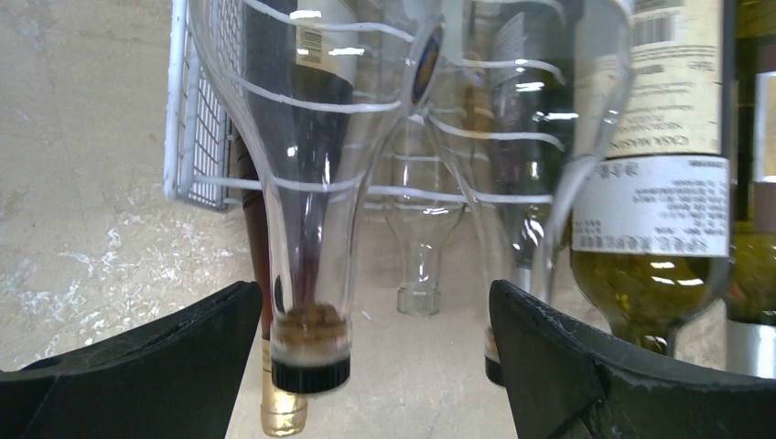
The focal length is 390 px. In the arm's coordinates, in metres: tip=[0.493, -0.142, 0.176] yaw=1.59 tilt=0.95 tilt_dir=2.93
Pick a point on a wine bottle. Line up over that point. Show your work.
Wine bottle: at (651, 219)
Going straight down, the gripper lands at: (320, 273)
Gap right in the image ≈ 0.131 m
Gap up in the image ≈ 0.029 m
Image right, in the arm's axes = (cos(yaw), sin(yaw)) = (cos(1.59), sin(1.59)) = (-0.019, 1.000)
Image up, in the arm's axes = (-sin(yaw), cos(yaw)) = (-1.000, -0.019)
Move = gap right × image right + gap up × image up = 0.131 × (-0.019, 1.000) + 0.029 × (-1.000, -0.019) = (-0.031, 0.130) m
Target = tip + move = (0.493, -0.142) + (-0.031, 0.130) = (0.462, -0.012) m
Distance to move = √((-0.031)² + 0.130²) = 0.134 m
Lined up to begin with (within 0.02 m)? 0.134 ≥ 0.02, so no
